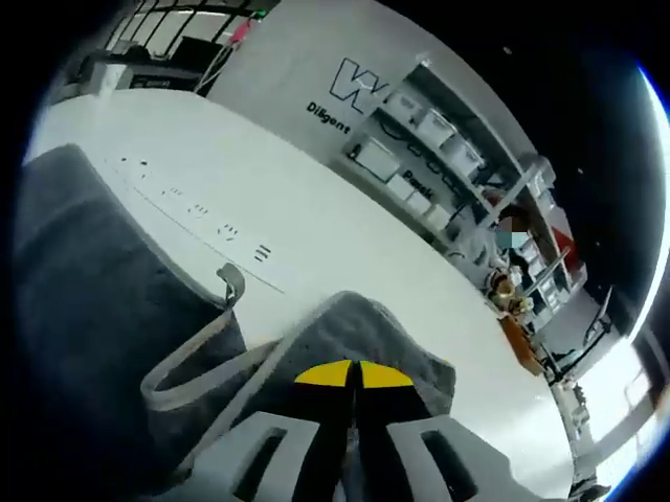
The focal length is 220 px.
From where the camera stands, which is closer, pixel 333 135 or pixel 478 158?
pixel 478 158

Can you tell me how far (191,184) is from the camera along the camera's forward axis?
0.21 m

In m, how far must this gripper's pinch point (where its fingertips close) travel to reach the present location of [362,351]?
0.06

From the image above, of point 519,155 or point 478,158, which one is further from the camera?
point 519,155

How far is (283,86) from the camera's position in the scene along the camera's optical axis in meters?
1.74

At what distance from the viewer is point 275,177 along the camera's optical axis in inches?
14.82

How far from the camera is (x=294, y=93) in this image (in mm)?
1804

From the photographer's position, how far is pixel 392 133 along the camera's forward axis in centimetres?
205.0

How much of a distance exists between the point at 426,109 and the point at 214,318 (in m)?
2.53

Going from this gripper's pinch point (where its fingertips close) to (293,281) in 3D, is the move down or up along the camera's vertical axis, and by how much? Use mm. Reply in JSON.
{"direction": "up", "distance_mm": 35}

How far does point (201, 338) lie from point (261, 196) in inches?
9.52

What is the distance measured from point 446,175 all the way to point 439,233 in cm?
74.5

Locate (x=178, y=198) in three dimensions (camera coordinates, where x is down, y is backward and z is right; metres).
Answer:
(-0.067, -0.179, -0.181)

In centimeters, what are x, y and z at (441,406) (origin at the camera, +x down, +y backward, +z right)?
(14.6, -17.4, 9.3)

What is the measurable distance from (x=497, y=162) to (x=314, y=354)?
275.3 cm

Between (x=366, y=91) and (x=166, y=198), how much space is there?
7.920 feet

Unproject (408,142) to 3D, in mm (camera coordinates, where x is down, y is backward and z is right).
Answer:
(-1282, -2096, 656)

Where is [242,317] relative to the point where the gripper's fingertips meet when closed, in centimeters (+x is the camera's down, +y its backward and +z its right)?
(-1.3, -2.1, -9.0)

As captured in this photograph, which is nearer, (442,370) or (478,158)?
(442,370)

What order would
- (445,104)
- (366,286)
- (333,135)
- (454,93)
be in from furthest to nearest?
1. (333,135)
2. (445,104)
3. (454,93)
4. (366,286)

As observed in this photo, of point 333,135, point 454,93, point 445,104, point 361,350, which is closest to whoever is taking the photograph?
point 361,350

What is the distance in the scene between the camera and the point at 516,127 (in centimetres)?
182.6

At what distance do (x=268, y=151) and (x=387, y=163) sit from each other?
1650 mm

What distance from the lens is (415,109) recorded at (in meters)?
1.53

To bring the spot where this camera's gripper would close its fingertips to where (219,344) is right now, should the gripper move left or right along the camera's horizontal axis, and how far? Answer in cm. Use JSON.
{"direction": "left", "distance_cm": 8.7}

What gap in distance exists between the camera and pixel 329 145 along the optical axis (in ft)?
7.06

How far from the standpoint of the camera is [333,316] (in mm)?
190
